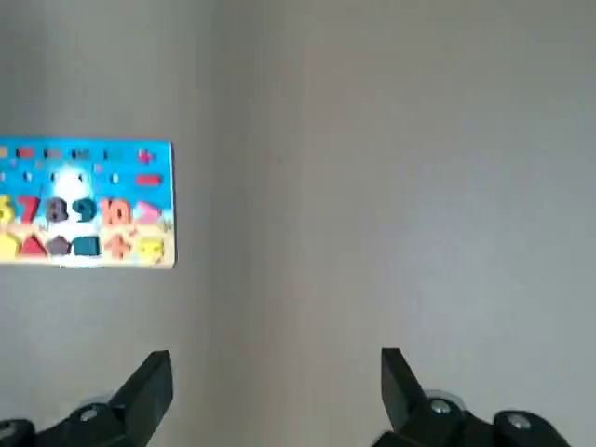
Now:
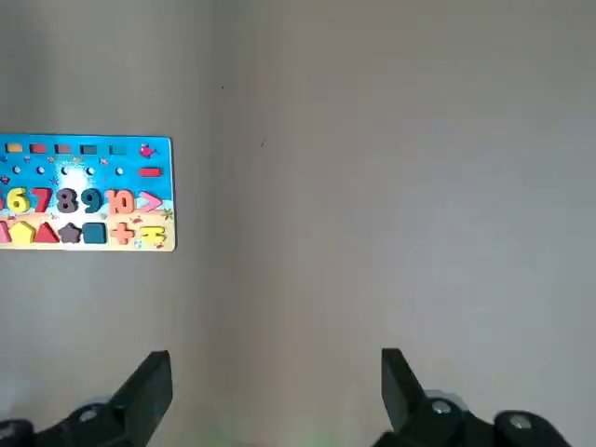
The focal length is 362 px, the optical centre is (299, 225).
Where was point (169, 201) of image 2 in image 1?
[169, 212]
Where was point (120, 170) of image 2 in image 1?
[115, 178]
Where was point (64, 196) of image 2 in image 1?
[53, 205]
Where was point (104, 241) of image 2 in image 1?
[97, 254]
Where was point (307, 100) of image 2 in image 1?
[322, 101]
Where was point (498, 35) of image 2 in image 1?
[536, 31]
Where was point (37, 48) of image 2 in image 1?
[25, 43]
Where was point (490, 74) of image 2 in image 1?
[525, 74]
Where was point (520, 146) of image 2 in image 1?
[557, 154]
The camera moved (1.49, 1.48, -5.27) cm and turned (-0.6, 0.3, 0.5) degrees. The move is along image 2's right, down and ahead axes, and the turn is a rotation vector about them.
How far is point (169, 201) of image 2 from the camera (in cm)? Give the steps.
In image 1: (169, 212)
Lens distortion: small
With the camera's turn undone = (169, 212) rotated by (0.6, -0.3, -0.5) degrees = (167, 209)
Parallax in y = 209 - 201 = 8 px, too small to triangulate
Depth by eye: about 55.9 cm
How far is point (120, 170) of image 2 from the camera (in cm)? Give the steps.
In image 1: (115, 178)
Lens distortion: small
With the camera's turn undone = (115, 178) rotated by (0.6, -0.3, -0.5) degrees = (112, 176)
Parallax in x = 112 - 120 = -8 px, too small to triangulate
Depth by eye: about 55.2 cm
